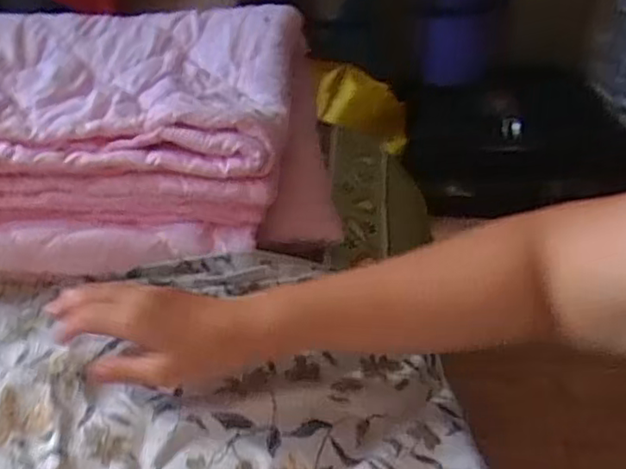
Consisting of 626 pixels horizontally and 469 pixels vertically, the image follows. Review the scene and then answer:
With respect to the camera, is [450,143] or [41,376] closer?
[41,376]

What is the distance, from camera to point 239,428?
1.481 feet

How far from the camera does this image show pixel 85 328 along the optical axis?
1.425ft

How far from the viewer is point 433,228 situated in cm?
150.5

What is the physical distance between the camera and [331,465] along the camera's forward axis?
1.465ft

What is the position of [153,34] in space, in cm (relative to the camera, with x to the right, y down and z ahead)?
(-19.3, -24.1, 72.9)

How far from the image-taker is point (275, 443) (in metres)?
0.448

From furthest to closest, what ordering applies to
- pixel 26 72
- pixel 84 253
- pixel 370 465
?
pixel 26 72 → pixel 84 253 → pixel 370 465

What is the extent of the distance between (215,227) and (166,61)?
232 millimetres

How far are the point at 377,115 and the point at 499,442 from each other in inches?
27.50

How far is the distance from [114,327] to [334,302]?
0.159m

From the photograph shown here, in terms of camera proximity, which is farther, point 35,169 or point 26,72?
point 26,72

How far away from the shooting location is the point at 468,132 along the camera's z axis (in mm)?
1425

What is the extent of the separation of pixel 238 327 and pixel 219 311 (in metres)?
0.018

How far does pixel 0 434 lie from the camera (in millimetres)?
428

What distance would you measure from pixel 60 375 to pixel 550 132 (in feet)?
4.162

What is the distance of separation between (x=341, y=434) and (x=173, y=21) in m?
0.532

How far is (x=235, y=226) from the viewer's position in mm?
566

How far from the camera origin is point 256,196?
548 mm

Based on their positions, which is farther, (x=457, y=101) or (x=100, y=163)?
(x=457, y=101)

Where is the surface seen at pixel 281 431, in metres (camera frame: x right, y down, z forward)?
(-0.024, 0.146, 0.459)

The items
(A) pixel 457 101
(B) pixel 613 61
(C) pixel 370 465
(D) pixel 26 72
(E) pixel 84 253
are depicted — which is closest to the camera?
(C) pixel 370 465

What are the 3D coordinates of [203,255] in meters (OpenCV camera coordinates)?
(-0.098, 0.019, 0.545)
